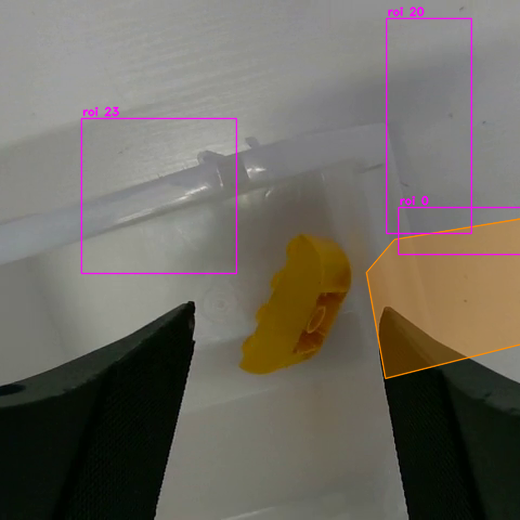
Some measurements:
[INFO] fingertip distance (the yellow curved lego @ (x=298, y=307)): 2.1cm.
